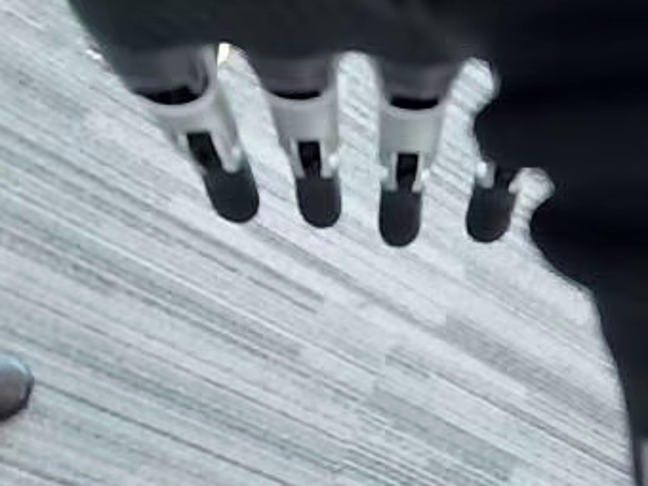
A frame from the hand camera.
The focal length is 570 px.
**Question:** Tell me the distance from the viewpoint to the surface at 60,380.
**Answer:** 52.2 centimetres.

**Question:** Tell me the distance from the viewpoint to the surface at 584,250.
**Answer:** 5.8 centimetres.

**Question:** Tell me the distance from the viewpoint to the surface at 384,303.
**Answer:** 61.3 centimetres.

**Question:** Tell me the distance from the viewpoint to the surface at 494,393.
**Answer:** 61.5 centimetres.

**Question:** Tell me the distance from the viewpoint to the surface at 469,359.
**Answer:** 61.9 centimetres.

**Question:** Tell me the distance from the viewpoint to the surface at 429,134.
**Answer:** 15.9 centimetres.

